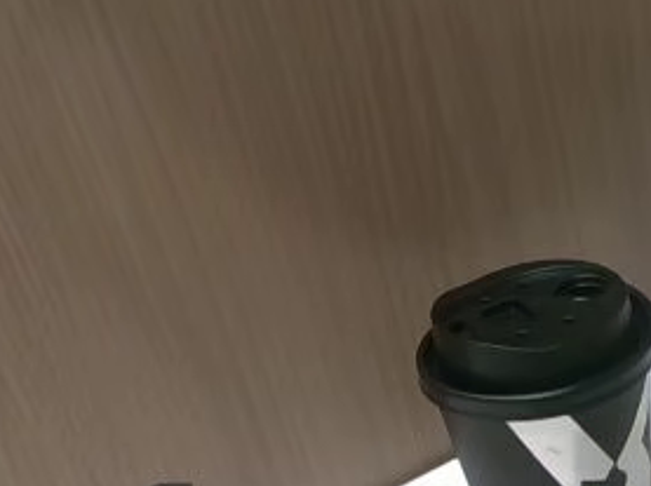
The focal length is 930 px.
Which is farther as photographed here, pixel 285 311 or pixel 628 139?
pixel 628 139

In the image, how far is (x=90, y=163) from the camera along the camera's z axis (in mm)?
351

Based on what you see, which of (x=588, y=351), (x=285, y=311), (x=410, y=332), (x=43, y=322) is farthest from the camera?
(x=410, y=332)

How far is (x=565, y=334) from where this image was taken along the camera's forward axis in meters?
0.31

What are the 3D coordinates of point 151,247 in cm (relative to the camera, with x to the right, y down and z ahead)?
(-6.8, 0.2, 36.7)

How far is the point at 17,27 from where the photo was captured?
33.1 centimetres

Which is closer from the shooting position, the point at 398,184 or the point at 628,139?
the point at 398,184

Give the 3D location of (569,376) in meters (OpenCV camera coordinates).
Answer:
(0.082, 0.045, 0.304)

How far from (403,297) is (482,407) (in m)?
0.11

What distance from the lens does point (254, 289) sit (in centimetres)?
38.9

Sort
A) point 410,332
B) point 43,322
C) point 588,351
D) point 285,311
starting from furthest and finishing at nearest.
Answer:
point 410,332 → point 285,311 → point 43,322 → point 588,351

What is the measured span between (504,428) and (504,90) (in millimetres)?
166

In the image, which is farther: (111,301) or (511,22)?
(511,22)

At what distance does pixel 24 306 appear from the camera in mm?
353

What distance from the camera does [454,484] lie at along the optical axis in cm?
42.5

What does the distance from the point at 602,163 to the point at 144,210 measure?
0.22 metres

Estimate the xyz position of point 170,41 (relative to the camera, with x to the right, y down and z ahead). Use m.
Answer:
(-0.057, -0.074, 0.352)

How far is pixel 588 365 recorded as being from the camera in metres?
0.31

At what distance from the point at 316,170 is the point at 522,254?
0.12 meters

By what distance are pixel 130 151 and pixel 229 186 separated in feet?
0.14

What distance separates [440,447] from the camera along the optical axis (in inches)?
17.42

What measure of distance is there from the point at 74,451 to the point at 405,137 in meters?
0.19

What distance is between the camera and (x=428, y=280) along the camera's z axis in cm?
42.1
